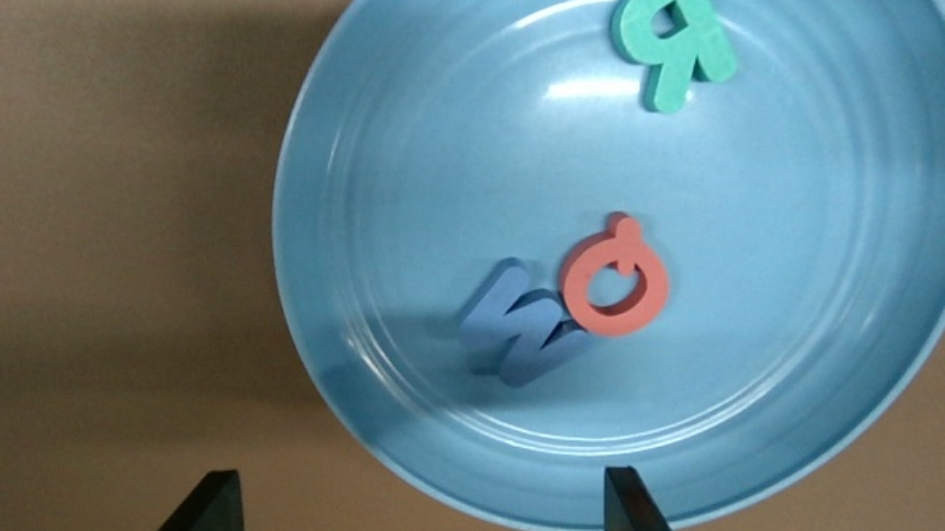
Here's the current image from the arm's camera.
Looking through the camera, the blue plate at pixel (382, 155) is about 18 centimetres away.
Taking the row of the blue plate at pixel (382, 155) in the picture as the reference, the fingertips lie below it.
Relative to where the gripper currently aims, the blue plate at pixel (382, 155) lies 1 centimetre left and 9 centimetres up.
